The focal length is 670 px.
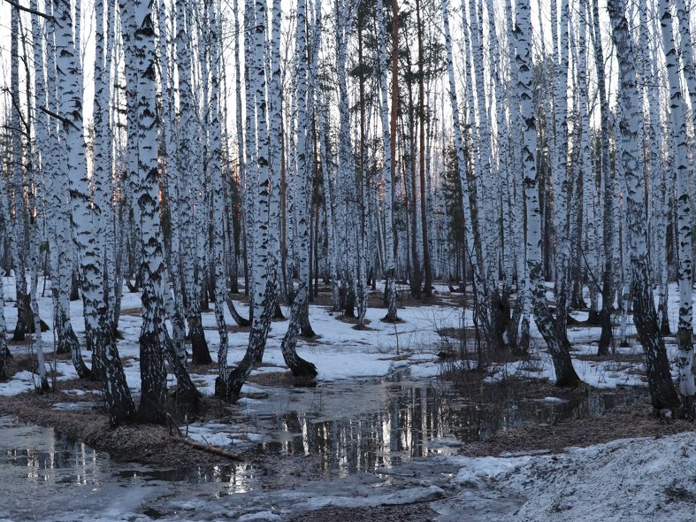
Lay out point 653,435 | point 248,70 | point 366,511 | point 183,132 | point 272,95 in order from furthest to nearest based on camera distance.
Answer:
point 248,70 → point 183,132 → point 272,95 → point 653,435 → point 366,511

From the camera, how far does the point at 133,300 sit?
27.9 meters

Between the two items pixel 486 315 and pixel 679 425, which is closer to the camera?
pixel 679 425

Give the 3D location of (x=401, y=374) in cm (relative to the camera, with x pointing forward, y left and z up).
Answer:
(1379, -110, -232)

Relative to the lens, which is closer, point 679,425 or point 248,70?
point 679,425

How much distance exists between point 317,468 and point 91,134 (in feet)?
76.9

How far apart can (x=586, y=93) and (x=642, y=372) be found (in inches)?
469

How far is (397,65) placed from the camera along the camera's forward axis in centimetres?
2515

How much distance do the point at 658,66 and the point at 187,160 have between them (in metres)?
21.6

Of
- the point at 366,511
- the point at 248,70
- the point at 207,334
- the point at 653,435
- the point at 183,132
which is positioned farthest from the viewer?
the point at 248,70

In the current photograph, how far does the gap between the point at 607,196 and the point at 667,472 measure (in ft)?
87.8

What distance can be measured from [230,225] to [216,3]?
1355cm

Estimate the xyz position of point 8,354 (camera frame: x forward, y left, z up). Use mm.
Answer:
(13747, 7060, -1934)

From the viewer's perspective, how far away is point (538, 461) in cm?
657

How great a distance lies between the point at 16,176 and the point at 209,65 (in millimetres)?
19495

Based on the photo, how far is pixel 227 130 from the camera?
36.9 metres

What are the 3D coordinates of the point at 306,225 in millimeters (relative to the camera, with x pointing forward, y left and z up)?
(16299, 1025, 884)

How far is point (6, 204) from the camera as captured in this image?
26774 mm

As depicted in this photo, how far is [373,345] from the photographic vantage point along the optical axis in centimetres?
1770

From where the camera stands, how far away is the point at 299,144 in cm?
1467

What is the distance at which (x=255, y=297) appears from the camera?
1107 cm

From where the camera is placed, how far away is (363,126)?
28.4 metres

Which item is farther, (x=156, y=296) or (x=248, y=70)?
(x=248, y=70)
